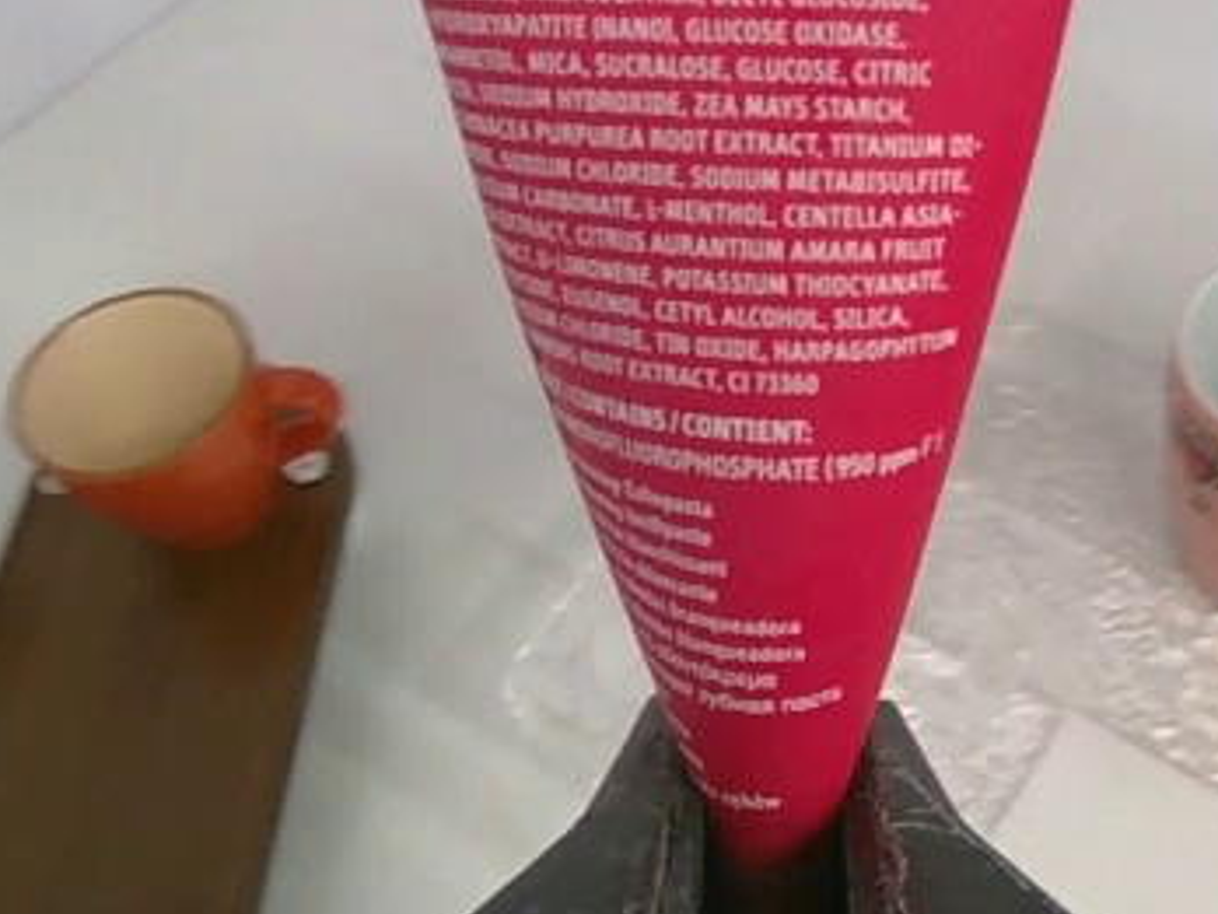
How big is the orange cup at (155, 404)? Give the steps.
Physical size ≈ 7.2 cm
Endpoints: (55, 330), (274, 492)
Apparent size = √((274 − 55)² + (492 − 330)²) = 272 px
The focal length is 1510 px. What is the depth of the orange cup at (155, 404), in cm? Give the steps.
Depth = focal length × physical size ÷ apparent size = 1510 × 7.2 ÷ 272 = 40.0 cm
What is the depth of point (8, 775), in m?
0.402
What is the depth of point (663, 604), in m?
0.111
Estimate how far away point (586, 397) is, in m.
0.101
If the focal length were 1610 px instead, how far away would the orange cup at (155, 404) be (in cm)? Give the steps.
Depth = focal length × physical size ÷ apparent size = 1610 × 7.2 ÷ 272 = 42.6 cm
